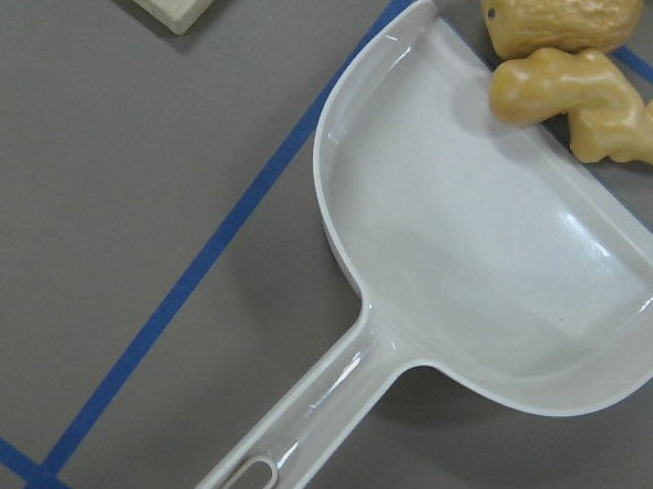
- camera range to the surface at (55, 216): 12.6 inches.
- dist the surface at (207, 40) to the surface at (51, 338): 7.4 inches.
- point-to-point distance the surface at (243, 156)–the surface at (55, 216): 4.2 inches.
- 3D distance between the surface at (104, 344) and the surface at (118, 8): 7.5 inches.
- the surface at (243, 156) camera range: 13.4 inches.
